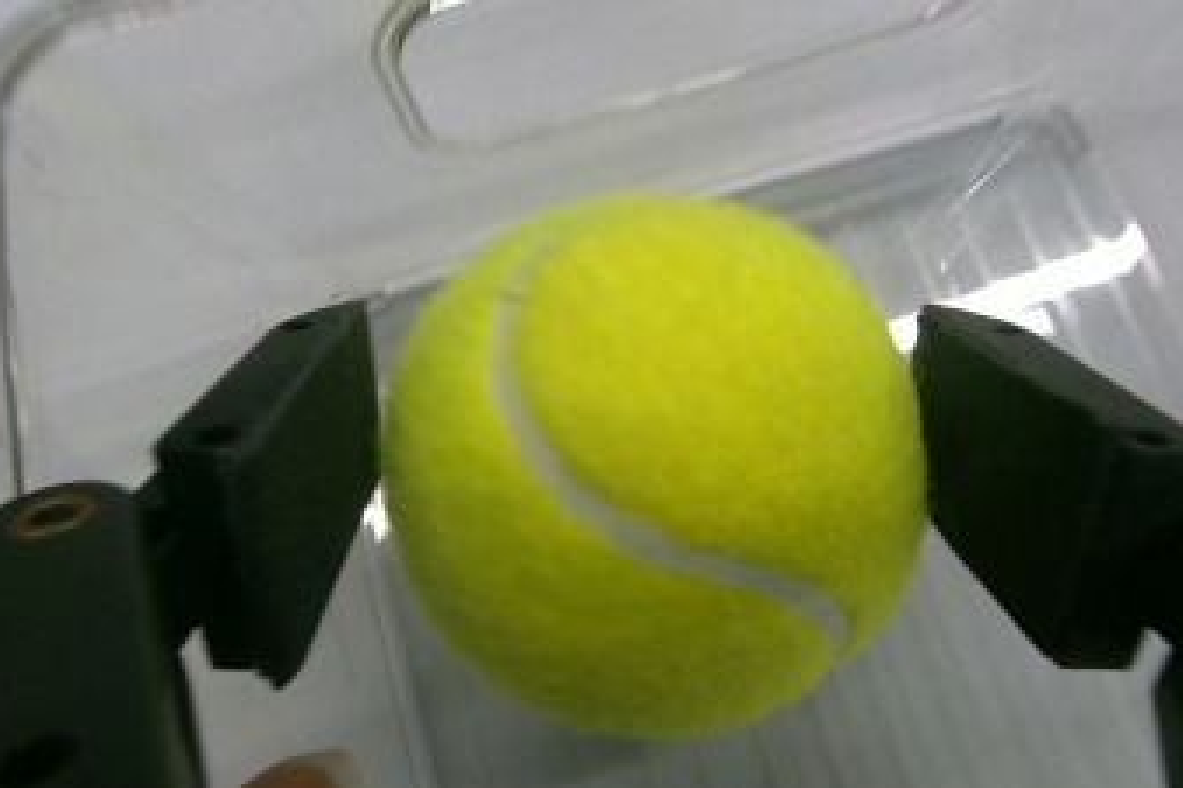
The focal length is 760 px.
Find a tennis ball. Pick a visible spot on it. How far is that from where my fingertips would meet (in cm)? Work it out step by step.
Where the fingertips would meet: at (625, 387), depth ≈ 10.8 cm
Tennis ball: at (656, 464), depth ≈ 7.8 cm
Ahead = object depth - fingertip depth = 7.8 - 10.8 = -3.0 cm
Right of the fingertips ≈ 0.2 cm
Down from the fingertips ≈ 0.9 cm
Total distance = √(ahead² + right² + down²) = √((-3.0)² + 0.2² + 0.9²) = 3.1 cm
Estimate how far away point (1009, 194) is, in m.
0.14
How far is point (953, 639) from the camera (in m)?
0.12
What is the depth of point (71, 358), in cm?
15.1
